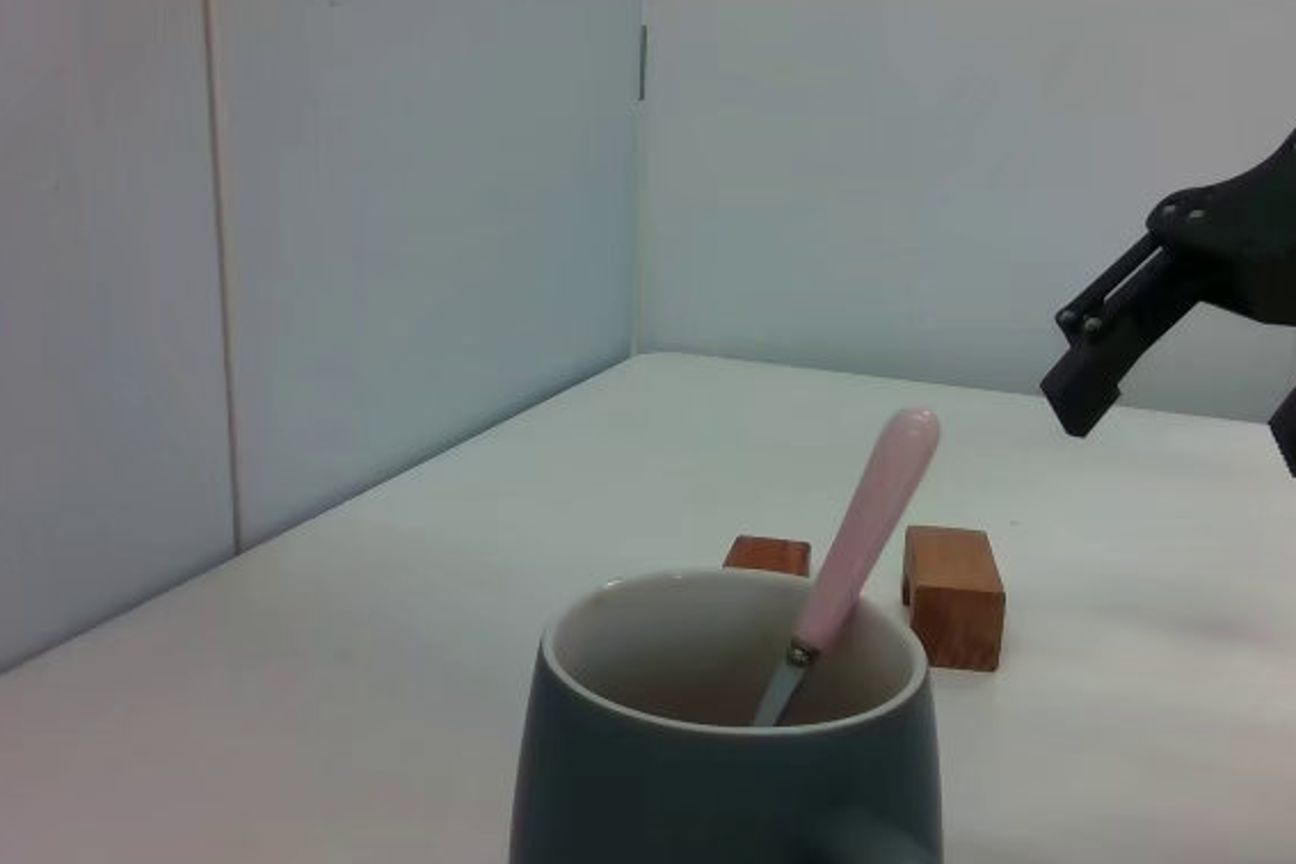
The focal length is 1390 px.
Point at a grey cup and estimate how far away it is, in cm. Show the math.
Pixel: (712, 835)
Endpoints: (520, 781), (938, 781)
Apparent span = 938 - 520 = 418 px
Actual span ≈ 8.3 cm
Depth = focal length * actual span / apparent span = 1390 * 8.3 / 418 = 27.6 cm
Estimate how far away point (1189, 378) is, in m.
0.814
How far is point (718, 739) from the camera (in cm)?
24.9
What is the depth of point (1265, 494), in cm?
65.9
